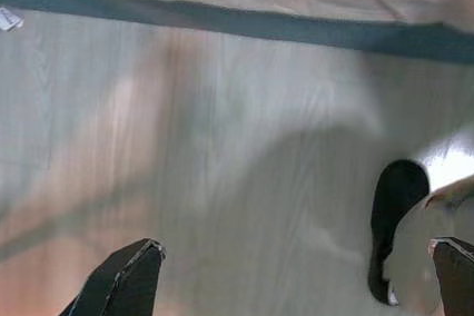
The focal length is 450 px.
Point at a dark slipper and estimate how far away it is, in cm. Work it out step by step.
Position in the image: (402, 187)
Opposite edges: (368, 286), (412, 162)
Size in the image = sqrt((412 - 368)^2 + (286 - 162)^2) = 132 px
Physical size: about 18.0 cm
Distance from the camera = focal length * physical size / size in the image = 450 * 18.0 / 132 = 61.4 cm
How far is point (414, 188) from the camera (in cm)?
59.8
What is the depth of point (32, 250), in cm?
72.3
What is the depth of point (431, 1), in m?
0.32
